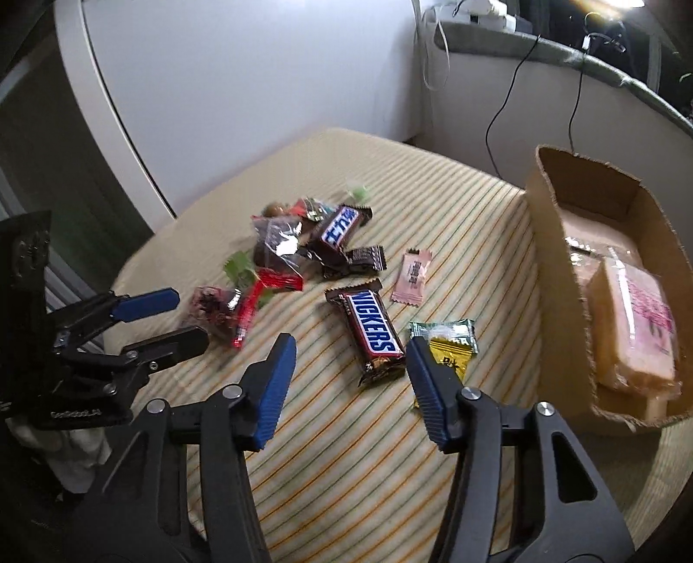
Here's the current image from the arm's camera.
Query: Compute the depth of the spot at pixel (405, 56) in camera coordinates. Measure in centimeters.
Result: 44.4 centimeters.
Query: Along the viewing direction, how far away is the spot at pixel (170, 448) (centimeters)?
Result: 5.2 centimeters, roughly.
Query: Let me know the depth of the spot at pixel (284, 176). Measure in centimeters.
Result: 32.6 centimeters from the camera.
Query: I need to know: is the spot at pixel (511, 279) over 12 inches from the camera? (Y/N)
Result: N
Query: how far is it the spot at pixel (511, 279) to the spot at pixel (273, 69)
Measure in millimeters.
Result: I'd say 419 millimeters.
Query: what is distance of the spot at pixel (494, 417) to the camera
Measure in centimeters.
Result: The depth is 6.0 centimeters.
